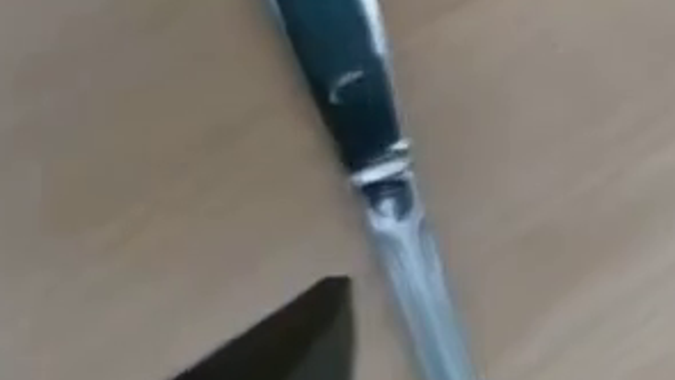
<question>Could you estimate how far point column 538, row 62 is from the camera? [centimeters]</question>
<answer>13.8 cm</answer>
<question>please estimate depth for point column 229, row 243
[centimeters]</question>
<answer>13.7 cm</answer>
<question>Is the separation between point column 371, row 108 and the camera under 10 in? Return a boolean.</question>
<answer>True</answer>
